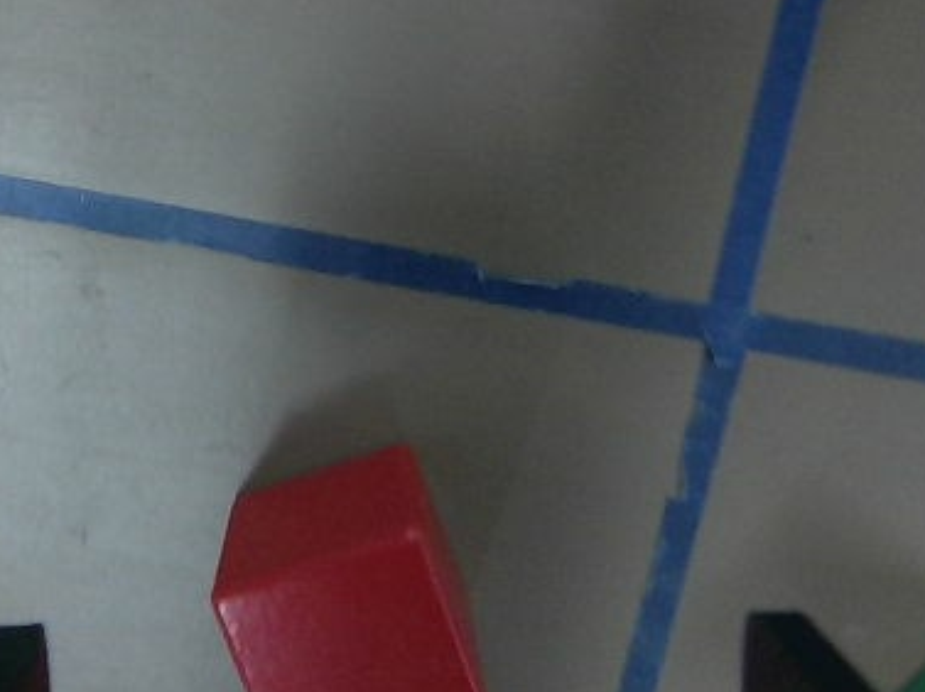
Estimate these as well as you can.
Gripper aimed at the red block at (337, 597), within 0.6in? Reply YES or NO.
NO.
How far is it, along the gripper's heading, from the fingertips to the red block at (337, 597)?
0.076m.
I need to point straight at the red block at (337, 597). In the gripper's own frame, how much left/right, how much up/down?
Left: 0.005m / down: 0.027m.
